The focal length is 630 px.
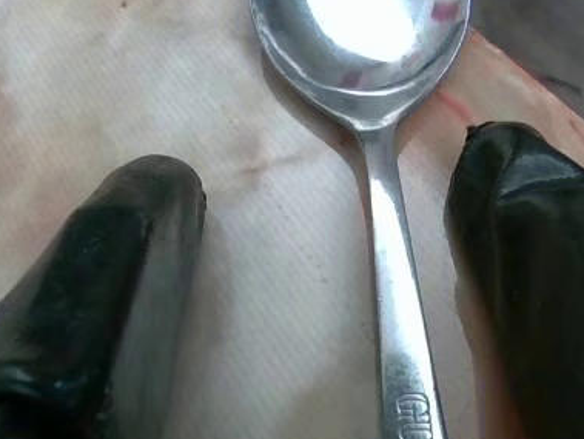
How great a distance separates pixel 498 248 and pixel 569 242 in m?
0.01

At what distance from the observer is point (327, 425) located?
0.09m

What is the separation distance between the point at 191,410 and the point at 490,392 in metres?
0.04

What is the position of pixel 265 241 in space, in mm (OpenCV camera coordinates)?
(-4, 4, 103)

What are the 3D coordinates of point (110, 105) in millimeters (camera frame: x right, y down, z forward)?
(-35, -22, 122)

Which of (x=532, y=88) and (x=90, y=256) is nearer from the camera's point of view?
(x=90, y=256)

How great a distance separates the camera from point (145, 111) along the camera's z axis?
0.12 metres

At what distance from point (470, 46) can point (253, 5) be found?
1.71 inches

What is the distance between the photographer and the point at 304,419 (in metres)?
0.09

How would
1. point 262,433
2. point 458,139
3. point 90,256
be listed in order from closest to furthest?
point 90,256 → point 262,433 → point 458,139

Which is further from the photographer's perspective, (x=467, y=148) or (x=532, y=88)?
(x=532, y=88)

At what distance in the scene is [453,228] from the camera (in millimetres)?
99

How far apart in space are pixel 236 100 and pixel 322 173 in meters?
0.02

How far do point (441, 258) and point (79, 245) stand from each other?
2.22 inches

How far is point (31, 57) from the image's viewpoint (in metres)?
0.13

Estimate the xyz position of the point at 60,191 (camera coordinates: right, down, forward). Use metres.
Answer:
(-0.042, -0.005, 0.113)

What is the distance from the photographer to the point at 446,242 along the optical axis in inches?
3.94

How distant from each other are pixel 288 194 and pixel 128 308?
4.9 centimetres

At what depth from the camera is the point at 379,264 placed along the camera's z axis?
0.10m

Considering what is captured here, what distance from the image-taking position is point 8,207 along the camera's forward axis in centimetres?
11.3

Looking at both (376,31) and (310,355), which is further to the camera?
(376,31)

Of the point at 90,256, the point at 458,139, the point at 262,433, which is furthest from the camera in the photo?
the point at 458,139

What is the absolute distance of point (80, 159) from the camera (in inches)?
4.57
